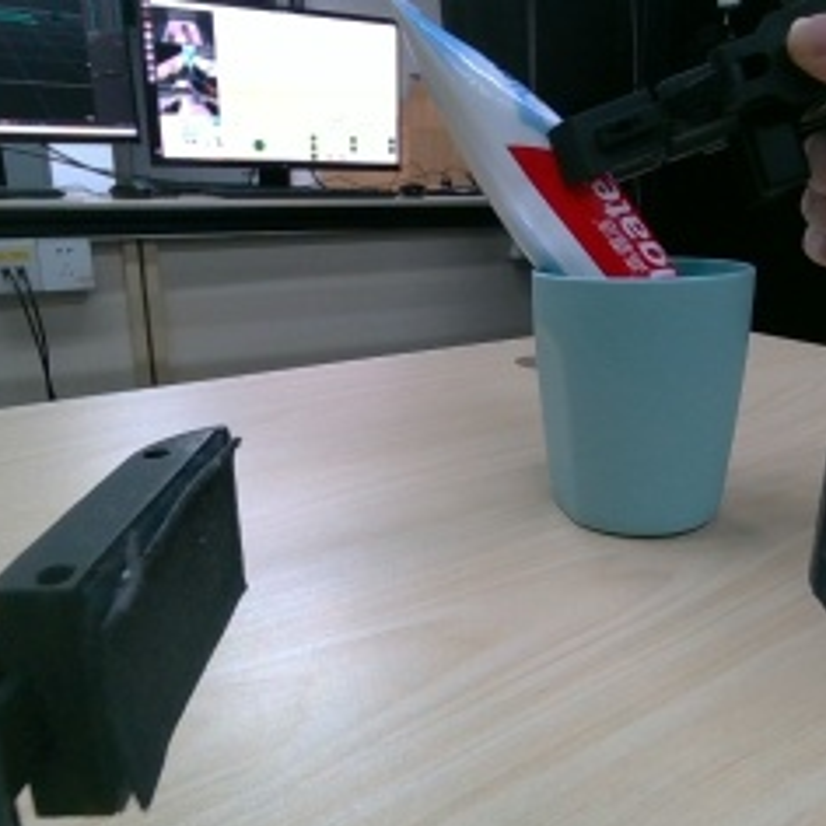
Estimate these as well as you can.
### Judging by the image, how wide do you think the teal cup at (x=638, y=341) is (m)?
0.074

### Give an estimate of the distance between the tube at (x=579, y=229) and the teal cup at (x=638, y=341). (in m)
0.054

